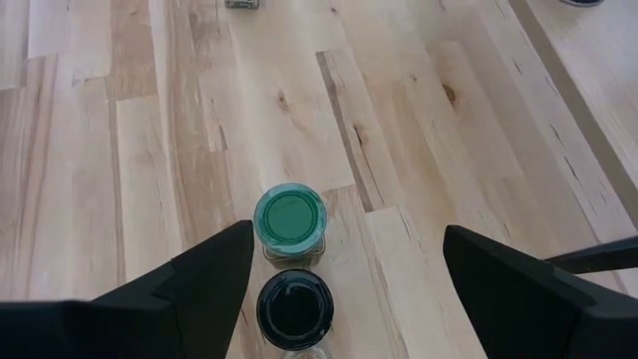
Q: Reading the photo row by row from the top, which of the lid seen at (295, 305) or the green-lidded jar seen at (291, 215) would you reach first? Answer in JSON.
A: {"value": "the green-lidded jar"}
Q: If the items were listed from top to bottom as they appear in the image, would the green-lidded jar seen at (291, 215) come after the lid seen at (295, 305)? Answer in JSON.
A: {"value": "no"}
